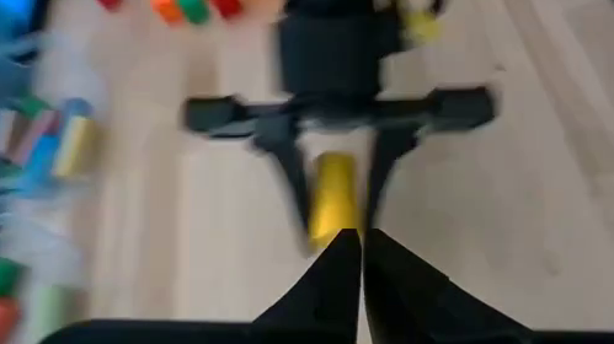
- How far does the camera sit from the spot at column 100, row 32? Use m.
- I'd estimate 0.580 meters.
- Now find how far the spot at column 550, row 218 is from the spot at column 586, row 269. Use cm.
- Estimated: 4.6 centimeters.
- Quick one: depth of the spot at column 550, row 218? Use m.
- 0.321 meters from the camera.
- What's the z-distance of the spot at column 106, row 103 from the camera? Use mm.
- 514 millimeters or so.
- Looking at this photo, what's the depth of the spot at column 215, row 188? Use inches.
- That's 16.4 inches.
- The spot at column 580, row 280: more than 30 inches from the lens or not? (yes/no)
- No
